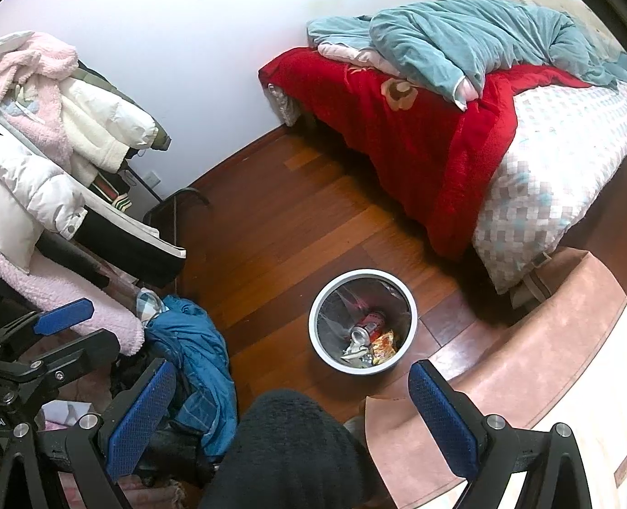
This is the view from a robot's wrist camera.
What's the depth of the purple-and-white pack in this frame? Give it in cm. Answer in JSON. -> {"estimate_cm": null}
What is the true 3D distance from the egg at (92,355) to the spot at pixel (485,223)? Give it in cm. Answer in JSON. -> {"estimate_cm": null}
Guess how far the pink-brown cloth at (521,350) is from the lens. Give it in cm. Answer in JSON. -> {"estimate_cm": 32.0}
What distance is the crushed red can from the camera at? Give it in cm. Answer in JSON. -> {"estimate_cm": 71.8}
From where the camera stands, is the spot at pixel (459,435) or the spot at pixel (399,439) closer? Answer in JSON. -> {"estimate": "spot at pixel (459,435)"}
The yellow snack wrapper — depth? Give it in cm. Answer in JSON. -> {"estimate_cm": 69.7}
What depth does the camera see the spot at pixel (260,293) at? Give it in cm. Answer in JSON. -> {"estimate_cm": 104.8}
